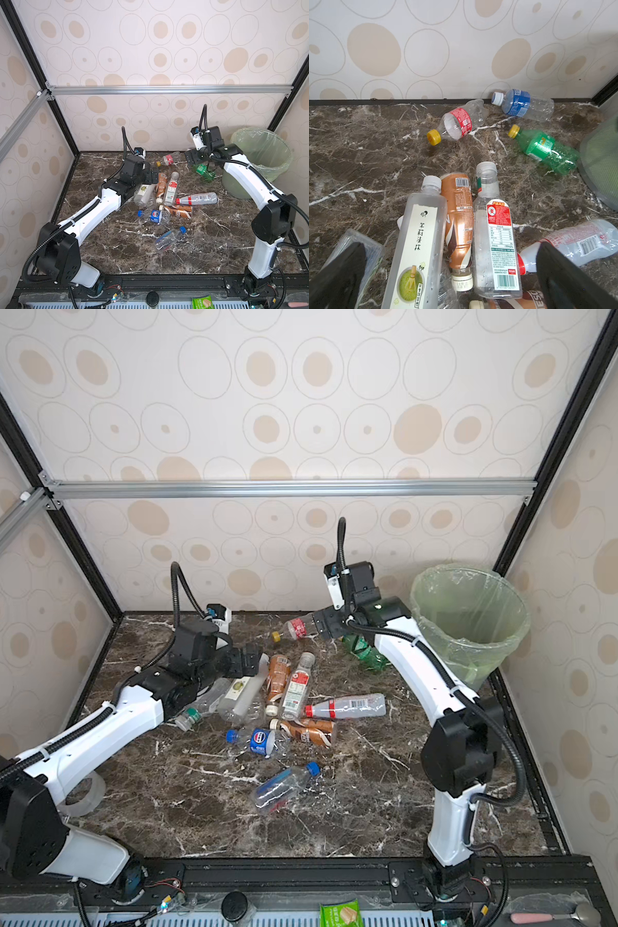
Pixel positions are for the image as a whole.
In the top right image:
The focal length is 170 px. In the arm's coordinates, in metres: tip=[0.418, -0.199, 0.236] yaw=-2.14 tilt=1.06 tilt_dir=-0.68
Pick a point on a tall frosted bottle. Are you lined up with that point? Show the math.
Tall frosted bottle: at (418, 241)
Going straight down, the gripper lands at: (426, 266)
Offset right in the image: about -0.009 m
Offset up in the image: about 0.024 m
Image right, in the arm's axes = (cos(yaw), sin(yaw)) = (cos(-2.14), sin(-2.14)) = (-0.539, -0.842)
Image up, in the arm's axes = (-sin(yaw), cos(yaw)) = (0.842, -0.539)
Move = offset right * image right + offset up * image up = -0.009 * (-0.539, -0.842) + 0.024 * (0.842, -0.539) = (0.025, -0.005) m
Goal = tip + move = (0.418, -0.199) + (0.025, -0.005) = (0.443, -0.204) m
Length of the move = sqrt(0.025^2 + (-0.005)^2) = 0.025 m
Lined up (within 0.02 m)? 0.025 >= 0.02, so no
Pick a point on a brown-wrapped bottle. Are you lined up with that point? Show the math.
Brown-wrapped bottle: at (457, 214)
Going straight down, the gripper lands at: (426, 266)
Offset right in the image: about 0.049 m
Offset up in the image: about 0.068 m
Image right, in the arm's axes = (cos(yaw), sin(yaw)) = (cos(-2.14), sin(-2.14)) = (-0.539, -0.842)
Image up, in the arm's axes = (-sin(yaw), cos(yaw)) = (0.842, -0.539)
Move = offset right * image right + offset up * image up = 0.049 * (-0.539, -0.842) + 0.068 * (0.842, -0.539) = (0.031, -0.078) m
Goal = tip + move = (0.418, -0.199) + (0.031, -0.078) = (0.449, -0.277) m
Length of the move = sqrt(0.031^2 + (-0.078)^2) = 0.084 m
Lined up (within 0.02 m)? 0.084 >= 0.02, so no
